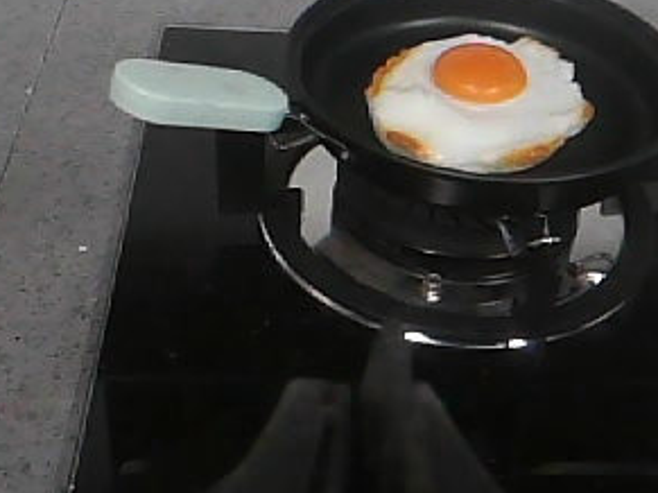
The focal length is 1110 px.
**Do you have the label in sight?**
no

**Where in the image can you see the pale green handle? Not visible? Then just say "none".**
(195, 96)

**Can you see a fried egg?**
yes

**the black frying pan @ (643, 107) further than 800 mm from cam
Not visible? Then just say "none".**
no

